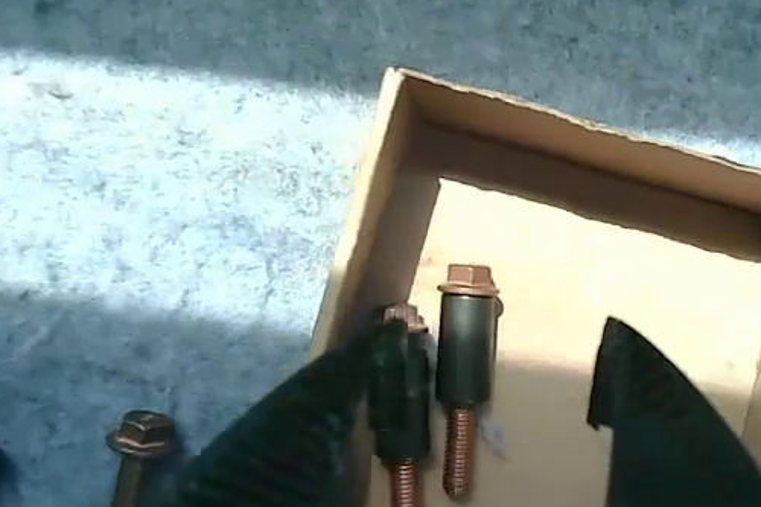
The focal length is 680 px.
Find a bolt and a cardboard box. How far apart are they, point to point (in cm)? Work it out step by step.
Bolt: at (469, 294), depth ≈ 21.9 cm
Cardboard box: at (743, 268), depth ≈ 24.5 cm
Difference in the image plane ≈ 9.8 cm
Depth difference = 24.5 - 21.9 = 2.6 cm
Distance = √(difference in the image plane² + depth difference²) = √(9.8² + 2.6²) = 10.1 cm
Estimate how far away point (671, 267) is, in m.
0.243
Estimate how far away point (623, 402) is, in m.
0.107
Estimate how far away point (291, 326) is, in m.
0.232
